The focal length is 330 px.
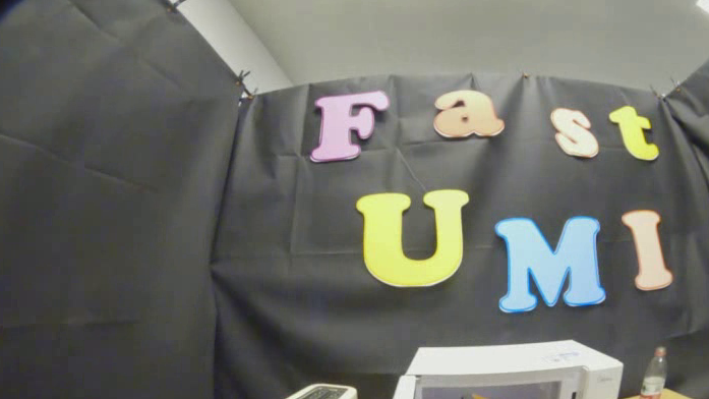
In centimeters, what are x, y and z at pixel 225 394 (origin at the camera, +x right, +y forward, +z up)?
(-46.7, 86.1, -72.7)

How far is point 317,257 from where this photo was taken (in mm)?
983

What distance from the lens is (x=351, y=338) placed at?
2.817ft

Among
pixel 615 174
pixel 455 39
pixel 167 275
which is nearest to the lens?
pixel 167 275

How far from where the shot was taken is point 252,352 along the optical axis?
2.951 ft

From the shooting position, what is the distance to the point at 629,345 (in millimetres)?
652

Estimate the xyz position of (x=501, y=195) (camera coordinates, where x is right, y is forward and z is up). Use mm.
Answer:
(468, 968, 27)

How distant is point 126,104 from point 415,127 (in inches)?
38.12

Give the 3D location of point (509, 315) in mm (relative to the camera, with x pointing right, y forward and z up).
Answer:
(453, 813, -369)

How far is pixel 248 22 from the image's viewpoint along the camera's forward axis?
224.1cm

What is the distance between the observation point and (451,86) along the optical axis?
47.50 inches

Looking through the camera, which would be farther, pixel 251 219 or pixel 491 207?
pixel 251 219

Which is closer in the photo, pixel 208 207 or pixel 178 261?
pixel 178 261

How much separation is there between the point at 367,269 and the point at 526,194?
58.1 centimetres

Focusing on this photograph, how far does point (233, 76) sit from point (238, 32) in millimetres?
1231

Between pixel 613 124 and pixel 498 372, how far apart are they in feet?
3.947

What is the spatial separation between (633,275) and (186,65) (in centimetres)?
178.3

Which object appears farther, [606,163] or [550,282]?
[606,163]

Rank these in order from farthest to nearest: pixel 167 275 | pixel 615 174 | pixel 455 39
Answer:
1. pixel 455 39
2. pixel 615 174
3. pixel 167 275

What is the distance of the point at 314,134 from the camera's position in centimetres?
121.3

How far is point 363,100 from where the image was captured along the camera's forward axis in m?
1.251

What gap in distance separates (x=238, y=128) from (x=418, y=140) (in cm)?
73.0

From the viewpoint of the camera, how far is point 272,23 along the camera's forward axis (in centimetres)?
226.5
